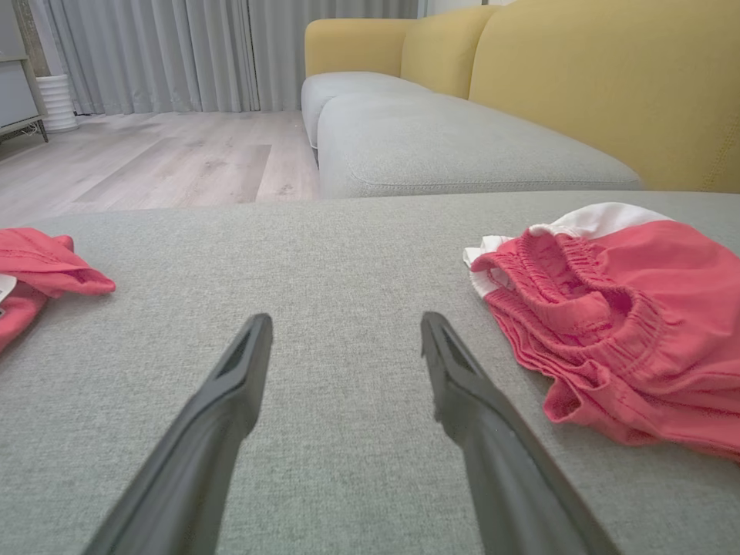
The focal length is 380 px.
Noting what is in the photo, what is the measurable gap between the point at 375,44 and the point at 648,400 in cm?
284.5

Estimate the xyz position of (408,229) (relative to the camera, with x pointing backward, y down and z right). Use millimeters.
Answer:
(-337, -42, 33)

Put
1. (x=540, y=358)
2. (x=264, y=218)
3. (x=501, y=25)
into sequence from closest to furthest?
1. (x=540, y=358)
2. (x=264, y=218)
3. (x=501, y=25)

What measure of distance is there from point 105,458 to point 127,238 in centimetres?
23.5

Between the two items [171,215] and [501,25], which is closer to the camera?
[171,215]

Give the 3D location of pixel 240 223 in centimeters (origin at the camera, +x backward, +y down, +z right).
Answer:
(-35.2, -5.1, -12.2)

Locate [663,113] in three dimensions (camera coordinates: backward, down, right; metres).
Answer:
(-0.727, -0.305, 0.545)

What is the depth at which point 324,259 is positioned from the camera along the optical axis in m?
0.287

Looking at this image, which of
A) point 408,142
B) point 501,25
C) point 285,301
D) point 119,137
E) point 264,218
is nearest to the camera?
point 285,301

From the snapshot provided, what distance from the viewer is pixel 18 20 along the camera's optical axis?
2.232m

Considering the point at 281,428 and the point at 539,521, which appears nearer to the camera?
the point at 539,521

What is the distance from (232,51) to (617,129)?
3242 millimetres

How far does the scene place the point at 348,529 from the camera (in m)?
0.136

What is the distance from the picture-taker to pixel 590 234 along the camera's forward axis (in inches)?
9.53

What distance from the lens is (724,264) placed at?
227 mm

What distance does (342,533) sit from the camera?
13.5 cm

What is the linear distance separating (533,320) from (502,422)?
0.144m

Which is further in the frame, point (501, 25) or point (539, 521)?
point (501, 25)

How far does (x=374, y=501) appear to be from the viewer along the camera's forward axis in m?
0.144

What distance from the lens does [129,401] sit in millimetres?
172

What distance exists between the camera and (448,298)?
9.73 inches

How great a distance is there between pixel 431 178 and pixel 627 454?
52.3 cm

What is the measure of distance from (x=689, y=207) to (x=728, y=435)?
1.183 ft
